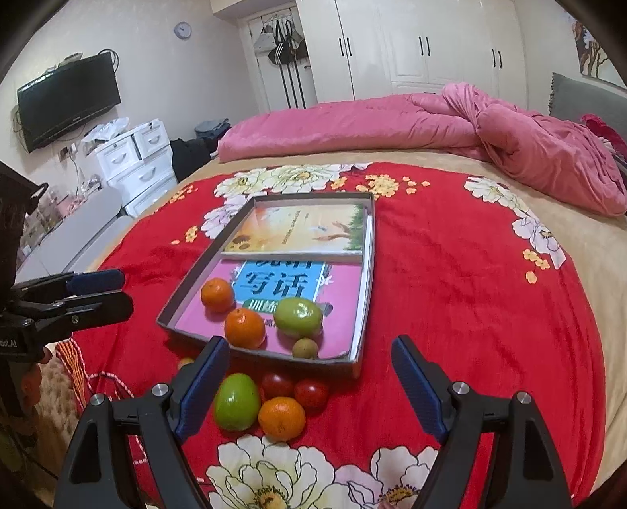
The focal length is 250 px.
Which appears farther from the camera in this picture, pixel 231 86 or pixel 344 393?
pixel 231 86

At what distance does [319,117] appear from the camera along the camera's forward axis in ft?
2.52

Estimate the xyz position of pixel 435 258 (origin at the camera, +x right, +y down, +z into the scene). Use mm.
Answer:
(155, 3, 283)

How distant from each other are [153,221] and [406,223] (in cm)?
55.9

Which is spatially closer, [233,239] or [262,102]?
[233,239]

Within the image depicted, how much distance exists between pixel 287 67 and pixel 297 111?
2.60m

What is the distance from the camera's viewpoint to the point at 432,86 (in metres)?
1.85

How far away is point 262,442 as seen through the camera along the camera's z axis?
0.16 m

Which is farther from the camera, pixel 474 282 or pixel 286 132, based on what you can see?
pixel 286 132

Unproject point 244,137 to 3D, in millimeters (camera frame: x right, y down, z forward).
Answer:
(-252, -439, 807)

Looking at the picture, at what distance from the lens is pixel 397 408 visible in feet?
0.52

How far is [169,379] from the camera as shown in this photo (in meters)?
0.21

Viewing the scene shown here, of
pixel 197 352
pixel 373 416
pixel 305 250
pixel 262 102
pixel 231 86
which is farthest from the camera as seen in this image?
pixel 262 102

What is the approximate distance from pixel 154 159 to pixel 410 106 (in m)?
1.52

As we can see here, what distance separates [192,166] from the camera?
59.68 inches

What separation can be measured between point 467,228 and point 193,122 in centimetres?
250.9

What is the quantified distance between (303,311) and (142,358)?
0.22 meters

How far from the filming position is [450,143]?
0.62 m

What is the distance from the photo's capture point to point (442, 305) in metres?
0.23

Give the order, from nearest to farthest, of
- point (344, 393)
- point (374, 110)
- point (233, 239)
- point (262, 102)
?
point (344, 393) < point (233, 239) < point (374, 110) < point (262, 102)

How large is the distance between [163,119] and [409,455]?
242.8 centimetres

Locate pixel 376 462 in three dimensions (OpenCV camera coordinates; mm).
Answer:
(48, 152, 127)

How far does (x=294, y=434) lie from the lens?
0.504 ft
